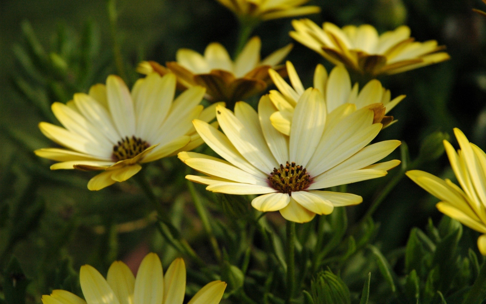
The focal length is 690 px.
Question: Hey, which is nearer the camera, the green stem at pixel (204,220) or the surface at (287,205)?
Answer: the surface at (287,205)

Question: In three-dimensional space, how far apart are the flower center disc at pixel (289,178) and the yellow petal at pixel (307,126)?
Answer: 1.7 centimetres

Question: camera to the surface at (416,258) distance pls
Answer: 22.0 centimetres

